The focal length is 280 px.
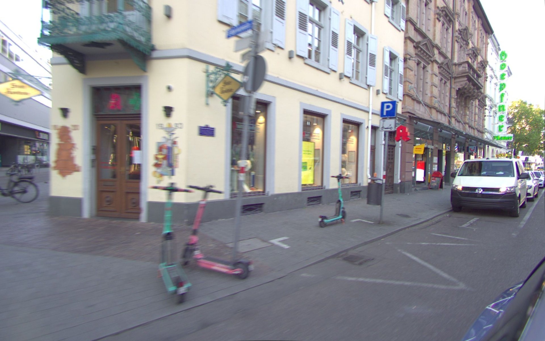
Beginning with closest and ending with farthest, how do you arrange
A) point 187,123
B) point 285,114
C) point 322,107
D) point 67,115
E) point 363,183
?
point 187,123 → point 67,115 → point 285,114 → point 322,107 → point 363,183

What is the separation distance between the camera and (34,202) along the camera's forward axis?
888cm

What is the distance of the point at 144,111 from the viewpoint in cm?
642

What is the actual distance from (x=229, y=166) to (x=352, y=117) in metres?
5.66

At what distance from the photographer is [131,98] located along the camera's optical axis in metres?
6.92

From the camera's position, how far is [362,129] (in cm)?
1189

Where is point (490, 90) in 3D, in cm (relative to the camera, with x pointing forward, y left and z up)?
(3166, -2495, 831)

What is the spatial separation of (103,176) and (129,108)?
1915 mm

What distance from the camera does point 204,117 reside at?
654 cm

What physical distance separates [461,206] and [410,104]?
6.56 meters

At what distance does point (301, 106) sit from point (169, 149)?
4446mm

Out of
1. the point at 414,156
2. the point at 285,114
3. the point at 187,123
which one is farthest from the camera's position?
the point at 414,156

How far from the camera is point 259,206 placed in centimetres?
802

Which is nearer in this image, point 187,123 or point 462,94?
point 187,123

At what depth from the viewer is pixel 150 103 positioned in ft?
21.0

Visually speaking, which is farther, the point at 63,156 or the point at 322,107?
the point at 322,107

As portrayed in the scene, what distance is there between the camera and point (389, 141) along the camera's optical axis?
13.8m

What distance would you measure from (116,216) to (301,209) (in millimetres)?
5033

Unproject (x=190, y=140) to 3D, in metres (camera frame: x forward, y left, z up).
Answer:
(6.33, 1.76, 0.57)

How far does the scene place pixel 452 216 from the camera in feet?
28.8

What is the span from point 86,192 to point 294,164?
18.5 ft

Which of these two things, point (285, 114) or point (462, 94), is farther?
point (462, 94)

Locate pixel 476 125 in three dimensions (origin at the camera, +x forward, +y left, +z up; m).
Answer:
(23.53, -17.37, 3.35)
